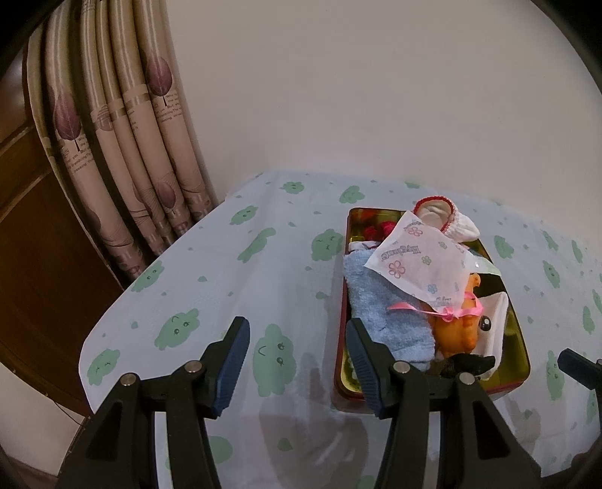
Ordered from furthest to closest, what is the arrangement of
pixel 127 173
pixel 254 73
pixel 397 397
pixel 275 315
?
pixel 127 173 → pixel 254 73 → pixel 275 315 → pixel 397 397

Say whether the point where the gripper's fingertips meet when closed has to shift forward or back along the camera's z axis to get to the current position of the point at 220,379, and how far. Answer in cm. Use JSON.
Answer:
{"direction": "back", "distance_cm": 6.0}

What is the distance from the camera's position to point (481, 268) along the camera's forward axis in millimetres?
173

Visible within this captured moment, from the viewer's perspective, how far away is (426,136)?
0.360 metres

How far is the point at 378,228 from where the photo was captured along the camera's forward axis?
0.975 feet

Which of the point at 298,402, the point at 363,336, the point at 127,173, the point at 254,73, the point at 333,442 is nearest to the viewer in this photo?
the point at 363,336

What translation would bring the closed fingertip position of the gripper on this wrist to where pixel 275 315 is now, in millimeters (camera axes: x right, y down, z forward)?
(-20, 20, 91)

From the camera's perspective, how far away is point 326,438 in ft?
0.454

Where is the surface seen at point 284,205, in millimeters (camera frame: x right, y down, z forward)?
(-22, -97, 408)

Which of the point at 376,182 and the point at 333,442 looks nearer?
the point at 333,442

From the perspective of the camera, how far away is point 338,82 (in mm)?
361

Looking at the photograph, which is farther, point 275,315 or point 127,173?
point 127,173

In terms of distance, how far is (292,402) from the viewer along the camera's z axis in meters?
0.162

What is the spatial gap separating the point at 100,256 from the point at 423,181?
810mm

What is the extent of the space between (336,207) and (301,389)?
31.2 centimetres

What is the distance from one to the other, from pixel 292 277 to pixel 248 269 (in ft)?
0.183

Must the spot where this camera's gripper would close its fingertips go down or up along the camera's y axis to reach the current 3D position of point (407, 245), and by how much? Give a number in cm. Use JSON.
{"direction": "up", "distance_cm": 4.7}

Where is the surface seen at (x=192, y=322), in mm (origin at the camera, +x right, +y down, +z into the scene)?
(-118, 72, 236)

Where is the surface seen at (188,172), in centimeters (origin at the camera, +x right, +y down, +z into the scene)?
(-33.7, -27.2, 63.2)

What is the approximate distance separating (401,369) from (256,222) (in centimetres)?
34.4

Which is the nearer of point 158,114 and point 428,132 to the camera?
point 428,132

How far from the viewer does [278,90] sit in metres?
0.420

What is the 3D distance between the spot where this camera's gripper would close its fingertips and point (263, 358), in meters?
0.076

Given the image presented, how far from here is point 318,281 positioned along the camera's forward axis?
10.83 inches

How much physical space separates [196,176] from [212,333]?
1.971 feet

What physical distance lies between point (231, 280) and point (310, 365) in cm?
14.9

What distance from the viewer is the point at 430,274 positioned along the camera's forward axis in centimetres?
15.8
